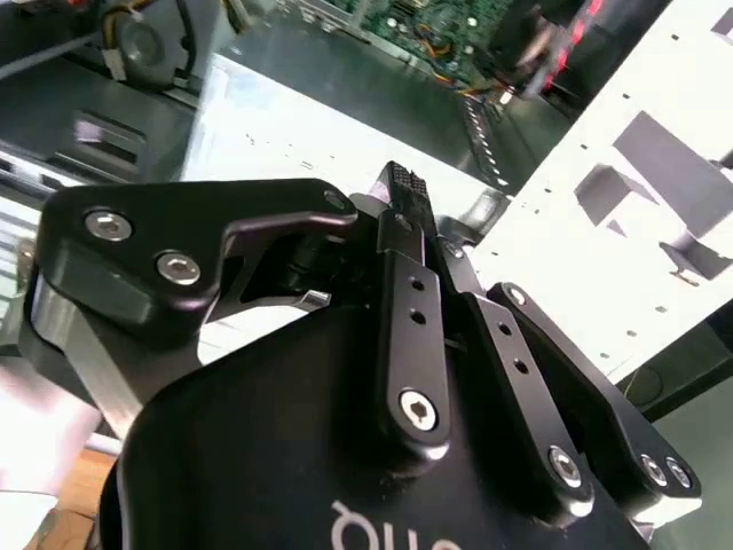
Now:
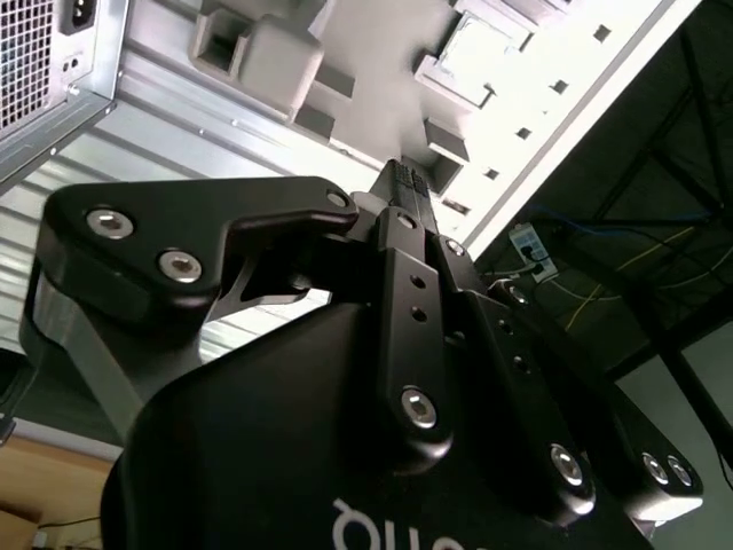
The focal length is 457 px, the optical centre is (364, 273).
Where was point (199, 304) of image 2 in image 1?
on the gripper
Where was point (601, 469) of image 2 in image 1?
on the gripper
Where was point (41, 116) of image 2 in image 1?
hidden
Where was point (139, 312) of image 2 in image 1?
on the gripper
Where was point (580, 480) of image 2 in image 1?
on the gripper
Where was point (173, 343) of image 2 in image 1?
on the gripper
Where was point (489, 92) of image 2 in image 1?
out of view
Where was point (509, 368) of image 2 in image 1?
on the gripper
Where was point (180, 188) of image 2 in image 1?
on the gripper
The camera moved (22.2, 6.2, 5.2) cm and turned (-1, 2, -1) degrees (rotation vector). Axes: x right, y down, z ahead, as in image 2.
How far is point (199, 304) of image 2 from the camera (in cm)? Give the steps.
Same point in image 1: it moves with the camera, so can't triangulate
Depth: about 7.2 cm
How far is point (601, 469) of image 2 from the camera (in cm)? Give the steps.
Same point in image 1: it moves with the camera, so can't triangulate
Depth: about 9.8 cm
